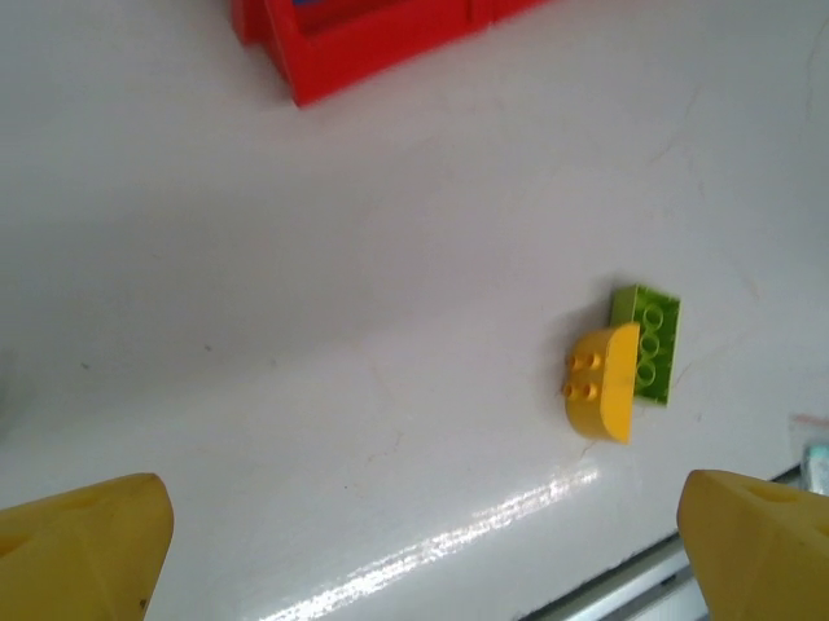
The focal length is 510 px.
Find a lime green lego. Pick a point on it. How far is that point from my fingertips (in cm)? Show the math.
Where the fingertips would meet: at (423, 499), depth ≈ 9.4 cm
Lime green lego: at (640, 304), depth ≈ 29.5 cm
Forward = object depth - fingertip depth = 29.5 - 9.4 = 20.1 cm
Right of the fingertips ≈ 13.0 cm
Down from the fingertips ≈ -3.8 cm
Distance = √(forward² + right² + down²) = √(20.1² + 13.0² + (-3.8)²) = 24.2 cm
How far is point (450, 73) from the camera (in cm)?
29.5
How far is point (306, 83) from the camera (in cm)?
23.0
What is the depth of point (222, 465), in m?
0.230
